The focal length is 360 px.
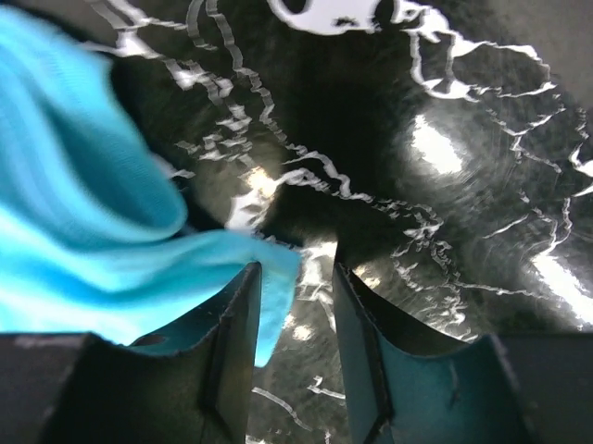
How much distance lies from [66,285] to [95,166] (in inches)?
1.87

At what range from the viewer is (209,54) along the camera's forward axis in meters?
0.119

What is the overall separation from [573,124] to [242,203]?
0.378 feet

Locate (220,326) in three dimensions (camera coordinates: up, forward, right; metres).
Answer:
(-0.024, 0.085, -0.019)

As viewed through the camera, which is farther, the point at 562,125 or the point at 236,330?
the point at 562,125

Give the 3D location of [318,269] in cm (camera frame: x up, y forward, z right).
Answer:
(-1.8, 15.3, 0.8)

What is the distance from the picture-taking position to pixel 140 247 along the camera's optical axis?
13.9cm

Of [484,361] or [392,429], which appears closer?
[484,361]

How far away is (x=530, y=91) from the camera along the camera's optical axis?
4.34 inches

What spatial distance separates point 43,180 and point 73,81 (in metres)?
0.037

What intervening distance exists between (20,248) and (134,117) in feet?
0.212

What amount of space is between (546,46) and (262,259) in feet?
0.389

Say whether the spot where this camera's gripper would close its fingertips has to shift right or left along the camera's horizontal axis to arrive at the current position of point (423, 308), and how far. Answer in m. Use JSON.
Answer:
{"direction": "right", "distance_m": 0.055}

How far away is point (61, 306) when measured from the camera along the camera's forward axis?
141mm

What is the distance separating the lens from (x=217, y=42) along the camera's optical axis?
11.7cm

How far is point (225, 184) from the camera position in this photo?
0.462 ft

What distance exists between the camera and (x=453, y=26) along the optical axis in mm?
105

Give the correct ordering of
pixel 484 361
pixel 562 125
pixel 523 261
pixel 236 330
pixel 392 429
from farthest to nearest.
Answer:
1. pixel 523 261
2. pixel 562 125
3. pixel 236 330
4. pixel 392 429
5. pixel 484 361

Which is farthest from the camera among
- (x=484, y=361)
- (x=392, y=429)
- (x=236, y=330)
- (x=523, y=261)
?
(x=523, y=261)

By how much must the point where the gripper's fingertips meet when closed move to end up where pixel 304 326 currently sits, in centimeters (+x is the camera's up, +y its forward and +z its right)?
(-2.7, 2.0, 0.4)

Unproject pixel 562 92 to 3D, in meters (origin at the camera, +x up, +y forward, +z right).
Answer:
(0.041, 0.109, 0.080)

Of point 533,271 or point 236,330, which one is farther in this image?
point 533,271

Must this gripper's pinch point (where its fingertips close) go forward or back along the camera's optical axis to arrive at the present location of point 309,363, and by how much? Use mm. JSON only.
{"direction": "forward", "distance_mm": 32}

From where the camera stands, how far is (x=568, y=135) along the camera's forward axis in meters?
0.115

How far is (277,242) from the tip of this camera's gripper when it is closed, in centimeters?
1.5

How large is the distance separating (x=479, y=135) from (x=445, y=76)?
0.023 metres

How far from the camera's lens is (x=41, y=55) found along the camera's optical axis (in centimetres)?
12.0
